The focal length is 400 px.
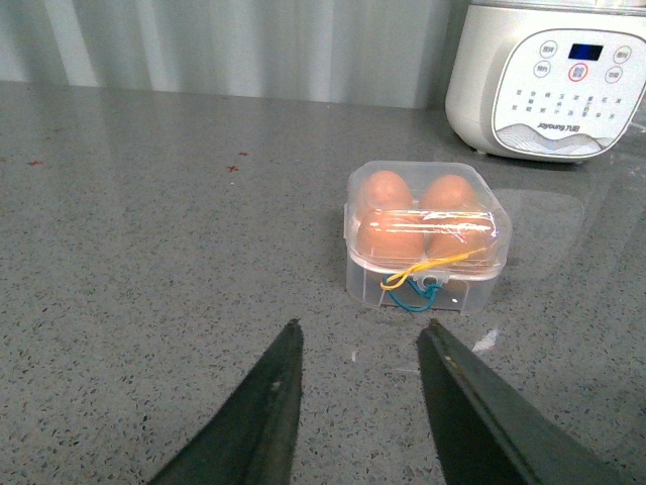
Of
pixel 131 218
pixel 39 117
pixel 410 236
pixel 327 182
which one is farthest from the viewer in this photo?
pixel 39 117

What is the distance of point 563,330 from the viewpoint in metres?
0.249

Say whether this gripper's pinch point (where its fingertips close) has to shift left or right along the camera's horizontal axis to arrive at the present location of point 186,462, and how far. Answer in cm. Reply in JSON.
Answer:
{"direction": "left", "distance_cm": 2.9}

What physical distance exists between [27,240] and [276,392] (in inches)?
12.27

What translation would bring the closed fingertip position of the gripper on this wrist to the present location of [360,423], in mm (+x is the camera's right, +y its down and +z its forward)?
(9, 60, 85)

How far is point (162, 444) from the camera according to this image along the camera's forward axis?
0.174m

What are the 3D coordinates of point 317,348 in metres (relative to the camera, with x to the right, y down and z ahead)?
(-0.002, 0.055, 0.225)

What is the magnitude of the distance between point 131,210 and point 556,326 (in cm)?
33.7

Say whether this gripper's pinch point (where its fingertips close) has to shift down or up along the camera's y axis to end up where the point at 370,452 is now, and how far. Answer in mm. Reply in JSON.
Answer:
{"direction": "down", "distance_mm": 68}

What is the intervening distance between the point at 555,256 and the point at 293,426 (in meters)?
0.309

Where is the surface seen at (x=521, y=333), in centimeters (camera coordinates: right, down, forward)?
(12.2, 5.2, 24.5)

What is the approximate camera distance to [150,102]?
673 mm

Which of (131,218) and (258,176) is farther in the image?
(258,176)

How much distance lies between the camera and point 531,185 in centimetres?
44.9

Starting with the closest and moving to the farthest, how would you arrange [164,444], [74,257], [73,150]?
[164,444]
[74,257]
[73,150]

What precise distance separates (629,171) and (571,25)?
21.6 centimetres

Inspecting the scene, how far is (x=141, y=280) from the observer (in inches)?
10.48

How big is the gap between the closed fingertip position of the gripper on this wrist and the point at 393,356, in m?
0.131

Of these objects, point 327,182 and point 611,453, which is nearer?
point 611,453

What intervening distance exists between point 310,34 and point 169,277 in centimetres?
55.8

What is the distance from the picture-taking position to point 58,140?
1.601 ft

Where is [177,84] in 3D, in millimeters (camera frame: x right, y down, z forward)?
(-263, -298, 727)

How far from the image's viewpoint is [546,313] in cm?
26.2

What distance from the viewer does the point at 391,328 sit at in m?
0.242

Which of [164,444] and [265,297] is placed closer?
[164,444]

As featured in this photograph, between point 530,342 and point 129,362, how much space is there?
0.745ft

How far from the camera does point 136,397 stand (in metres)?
0.192
